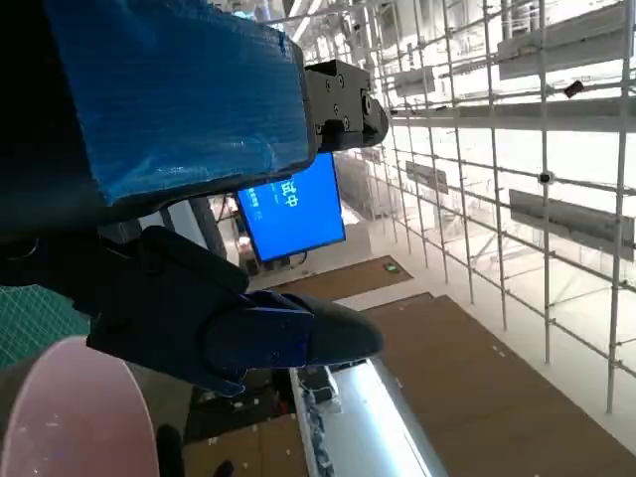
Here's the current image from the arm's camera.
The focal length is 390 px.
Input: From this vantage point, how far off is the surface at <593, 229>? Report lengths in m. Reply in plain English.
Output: Measured from the camera, the surface at <593, 229> is 2.49 m away.
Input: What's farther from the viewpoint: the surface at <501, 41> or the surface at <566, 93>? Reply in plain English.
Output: Seen from the camera, of the surface at <501, 41> and the surface at <566, 93> the further one is the surface at <501, 41>.
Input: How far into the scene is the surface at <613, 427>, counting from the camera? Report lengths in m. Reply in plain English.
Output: The distance between the camera and the surface at <613, 427> comes out to 2.18 m.
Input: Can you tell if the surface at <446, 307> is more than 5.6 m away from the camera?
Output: Nope.
